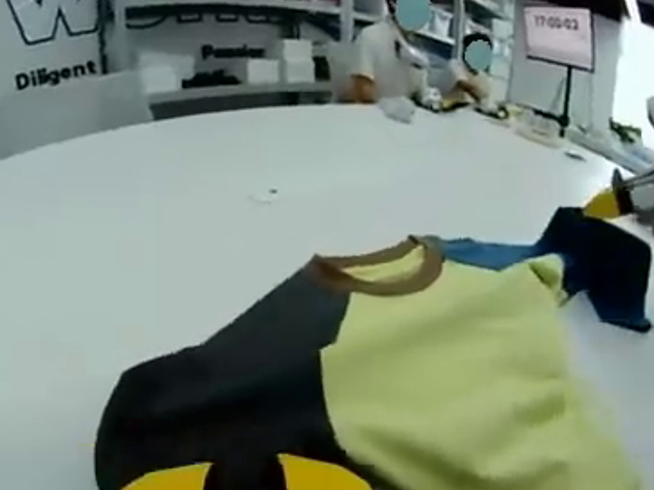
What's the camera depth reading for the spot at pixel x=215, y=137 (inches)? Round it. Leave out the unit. 28
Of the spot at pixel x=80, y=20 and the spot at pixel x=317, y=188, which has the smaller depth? spot at pixel x=317, y=188
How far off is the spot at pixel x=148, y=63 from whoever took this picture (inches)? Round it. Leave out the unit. 73
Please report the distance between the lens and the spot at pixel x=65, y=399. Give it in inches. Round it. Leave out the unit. 7
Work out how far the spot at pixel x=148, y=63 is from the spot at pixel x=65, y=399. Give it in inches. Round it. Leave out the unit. 86
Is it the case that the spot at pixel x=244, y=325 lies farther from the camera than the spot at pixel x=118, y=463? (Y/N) Y.
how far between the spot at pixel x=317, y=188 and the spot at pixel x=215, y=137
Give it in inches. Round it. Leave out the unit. 13
